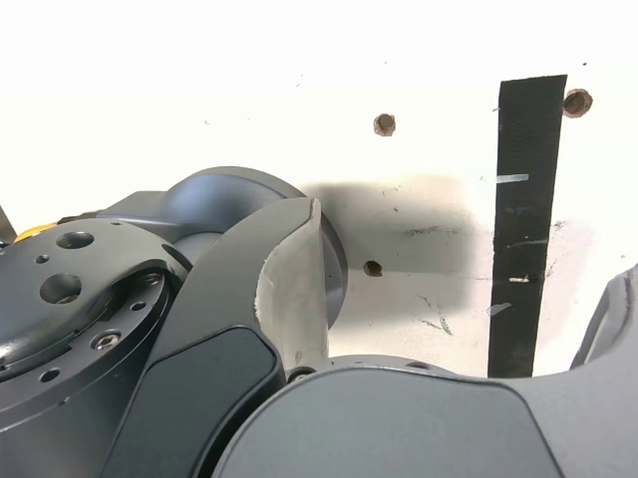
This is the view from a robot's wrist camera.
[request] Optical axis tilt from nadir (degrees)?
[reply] Approx. 33°.
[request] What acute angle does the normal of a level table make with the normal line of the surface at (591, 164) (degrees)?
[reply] Approx. 0°.
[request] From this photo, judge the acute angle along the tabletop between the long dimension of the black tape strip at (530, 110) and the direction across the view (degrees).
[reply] Approx. 80°.
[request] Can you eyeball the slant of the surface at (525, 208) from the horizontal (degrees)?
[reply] Approx. 1°.
